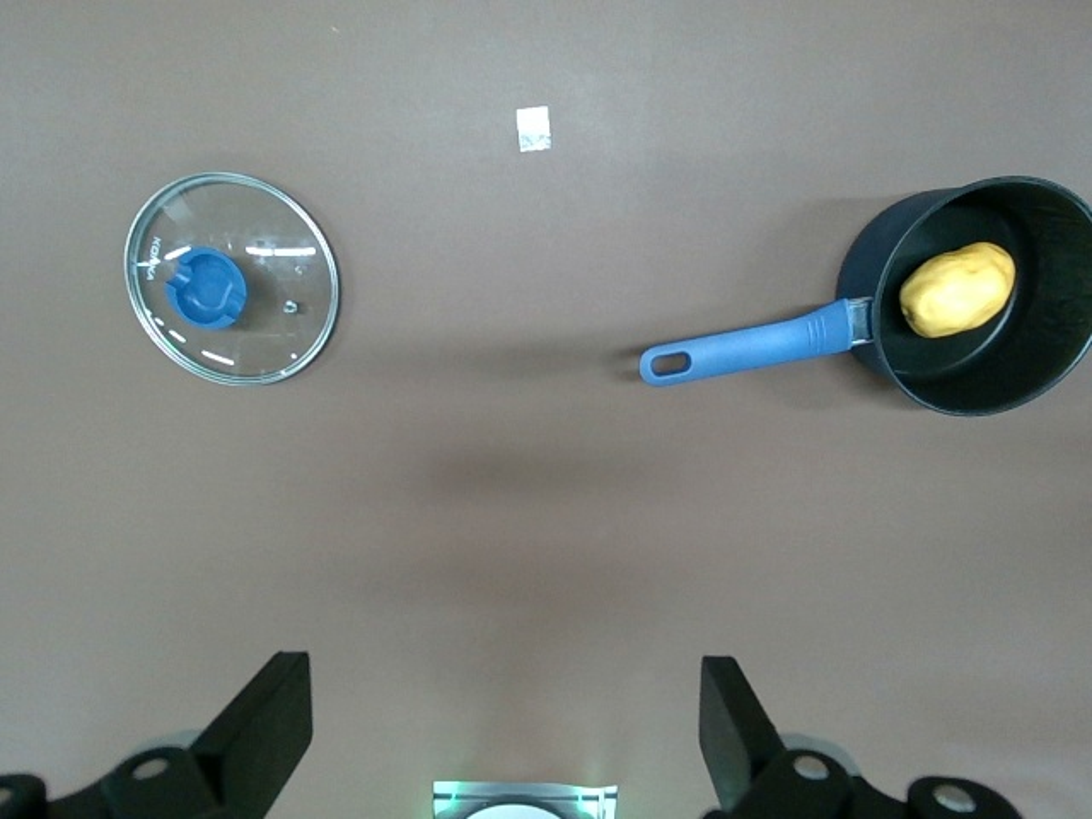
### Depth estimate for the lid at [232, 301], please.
50 cm

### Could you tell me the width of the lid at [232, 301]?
17 cm

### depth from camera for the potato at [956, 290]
49 cm

